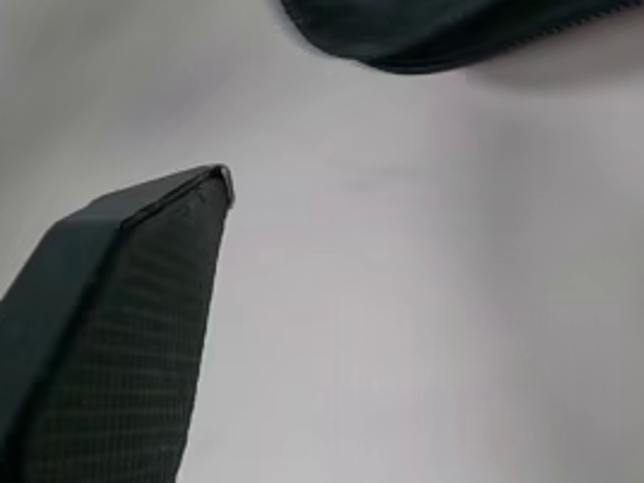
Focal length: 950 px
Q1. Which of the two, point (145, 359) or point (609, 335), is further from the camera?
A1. Ranking point (145, 359) and point (609, 335) by depth, the farther comes out as point (609, 335).

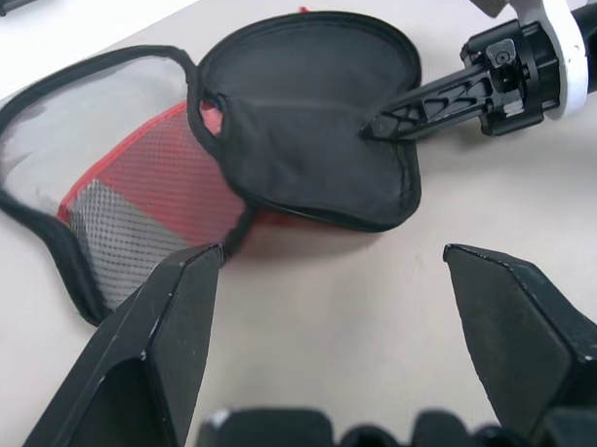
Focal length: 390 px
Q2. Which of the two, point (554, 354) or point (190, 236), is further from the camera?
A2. Ranking point (554, 354) and point (190, 236) by depth, the farther comes out as point (190, 236).

